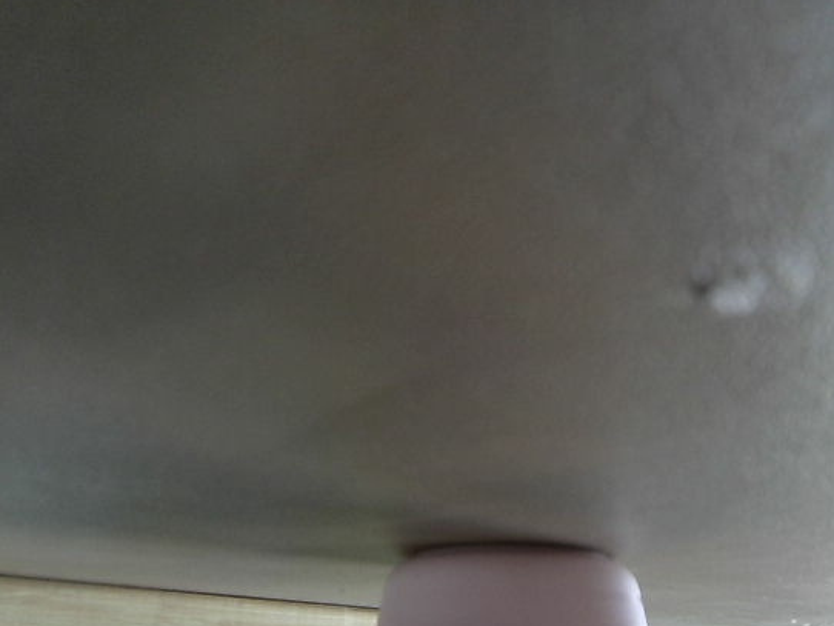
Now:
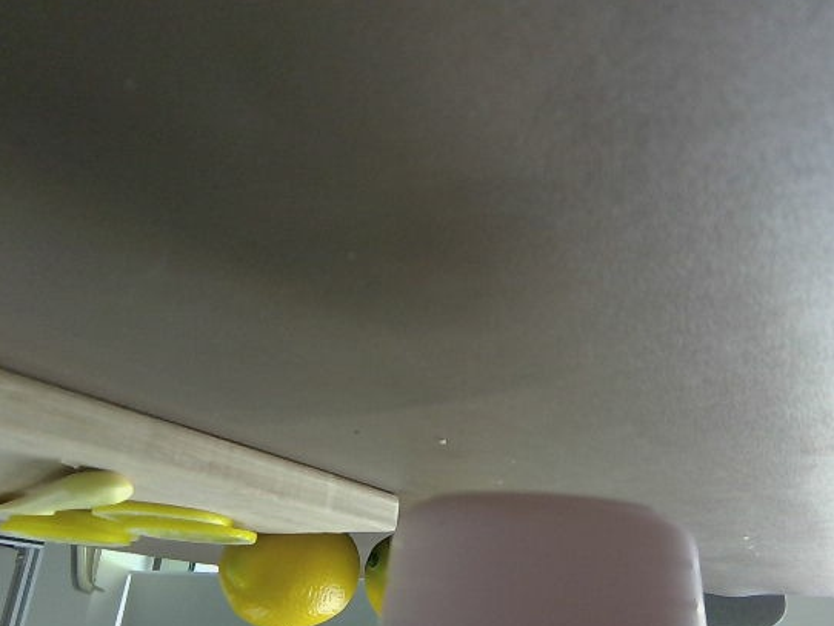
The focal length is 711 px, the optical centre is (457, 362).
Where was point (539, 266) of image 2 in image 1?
[389, 526]
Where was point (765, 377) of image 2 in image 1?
[676, 557]
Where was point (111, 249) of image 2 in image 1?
[37, 535]
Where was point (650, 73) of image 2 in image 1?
[357, 460]
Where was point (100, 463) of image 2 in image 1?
out of view
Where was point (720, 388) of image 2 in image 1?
[641, 562]
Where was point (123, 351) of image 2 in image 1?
[100, 568]
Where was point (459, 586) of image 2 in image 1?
out of view
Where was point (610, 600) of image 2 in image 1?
out of view
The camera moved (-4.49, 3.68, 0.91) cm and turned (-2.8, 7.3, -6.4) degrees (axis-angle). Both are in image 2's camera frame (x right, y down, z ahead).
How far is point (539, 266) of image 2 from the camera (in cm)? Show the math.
Same point in image 1: (389, 526)
Lens distortion: small
With the camera's turn undone = (389, 526) rotated by (2.8, -7.3, 6.4) degrees = (281, 479)
Parallax in x = 281 - 539 = -258 px
Pixels from centre = 281 - 457 = -176 px
Depth = (focal length × move right - pixels from centre × move ahead) / parallax = (711 × (-4.49) - (-176) × 0.91) / (-258) = (-3192.39 - (-160.16)) / (-258) = -3032.23 / (-258) = 11.8 cm
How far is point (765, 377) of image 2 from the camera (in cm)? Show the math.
Same point in image 1: (676, 557)
Lens distortion: small
With the camera's turn undone = (676, 557) rotated by (2.8, -7.3, 6.4) degrees = (558, 532)
Parallax in x = 558 - 765 = -207 px
Pixels from centre = 558 - 457 = 101 px
Depth = (focal length × move right - pixels from centre × move ahead) / parallax = (711 × (-4.49) - 101 × 0.91) / (-207) = (-3192.39 - 91.91) / (-207) = -3284.3 / (-207) = 15.9 cm
